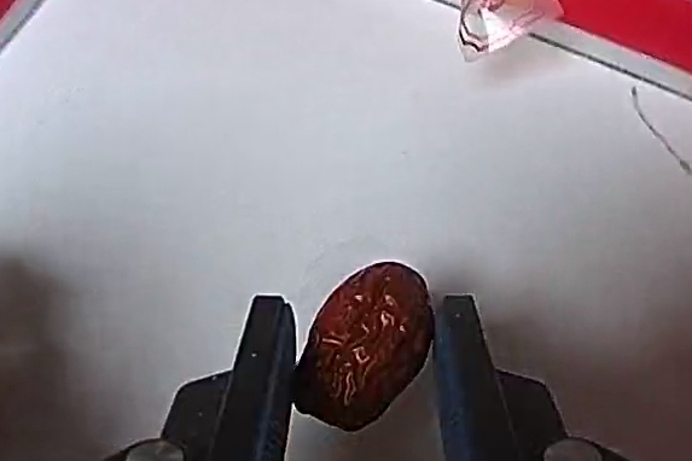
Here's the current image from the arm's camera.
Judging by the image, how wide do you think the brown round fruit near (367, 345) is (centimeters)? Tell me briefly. Around 2.0 centimetres across.
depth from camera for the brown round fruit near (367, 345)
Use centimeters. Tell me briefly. Maybe 11.6 centimetres.
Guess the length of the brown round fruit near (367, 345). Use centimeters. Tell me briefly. close to 2.9 centimetres
